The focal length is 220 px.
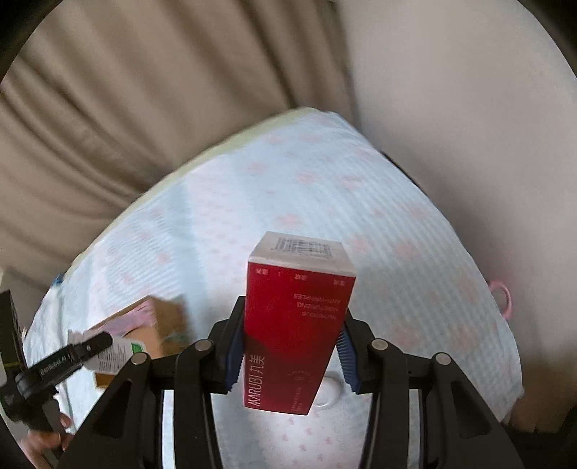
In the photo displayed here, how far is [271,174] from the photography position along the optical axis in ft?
1.857

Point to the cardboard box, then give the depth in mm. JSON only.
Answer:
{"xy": [162, 325], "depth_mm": 354}

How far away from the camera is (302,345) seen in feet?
0.302

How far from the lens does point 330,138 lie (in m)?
0.574

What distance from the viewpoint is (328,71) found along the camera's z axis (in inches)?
22.79

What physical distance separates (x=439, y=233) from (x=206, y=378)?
463 mm

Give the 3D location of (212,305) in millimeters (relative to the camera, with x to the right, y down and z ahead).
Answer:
(-165, 131, 453)

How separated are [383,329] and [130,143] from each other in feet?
3.101

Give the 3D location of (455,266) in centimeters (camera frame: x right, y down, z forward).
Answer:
(32.5, 3.9, 33.5)

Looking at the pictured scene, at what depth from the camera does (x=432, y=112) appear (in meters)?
0.390

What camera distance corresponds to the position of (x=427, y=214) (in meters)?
0.398

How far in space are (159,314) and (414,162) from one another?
79.3 cm

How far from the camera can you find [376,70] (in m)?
0.466

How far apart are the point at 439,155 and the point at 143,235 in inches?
36.72

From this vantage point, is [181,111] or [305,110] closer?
[181,111]

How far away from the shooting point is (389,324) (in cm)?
33.3

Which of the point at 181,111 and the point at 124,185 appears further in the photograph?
the point at 124,185

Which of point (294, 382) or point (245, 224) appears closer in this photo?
point (294, 382)
